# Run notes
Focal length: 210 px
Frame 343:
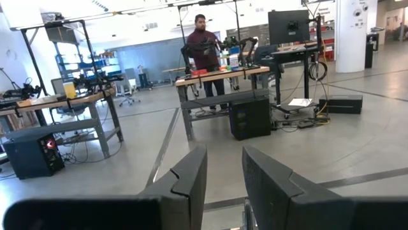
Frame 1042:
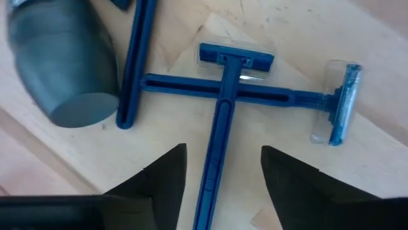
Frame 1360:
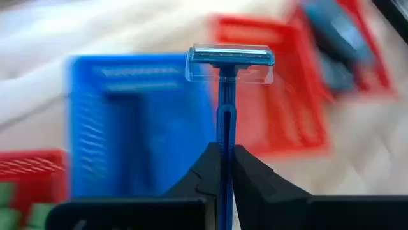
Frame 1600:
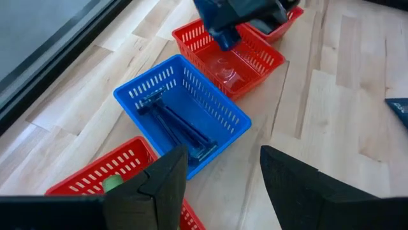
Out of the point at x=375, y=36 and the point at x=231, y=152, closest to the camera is the point at x=231, y=152.
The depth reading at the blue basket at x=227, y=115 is 29 cm.
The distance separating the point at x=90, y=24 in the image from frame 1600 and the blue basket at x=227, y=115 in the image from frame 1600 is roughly 33 cm.
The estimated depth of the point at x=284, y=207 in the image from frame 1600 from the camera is 8 cm.
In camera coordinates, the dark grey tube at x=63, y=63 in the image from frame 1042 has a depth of 11 cm.
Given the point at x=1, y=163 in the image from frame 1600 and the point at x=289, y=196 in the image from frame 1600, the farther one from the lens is the point at x=1, y=163 in the image from frame 1600.
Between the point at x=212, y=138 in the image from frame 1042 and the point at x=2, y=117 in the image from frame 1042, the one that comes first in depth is the point at x=212, y=138 in the image from frame 1042.
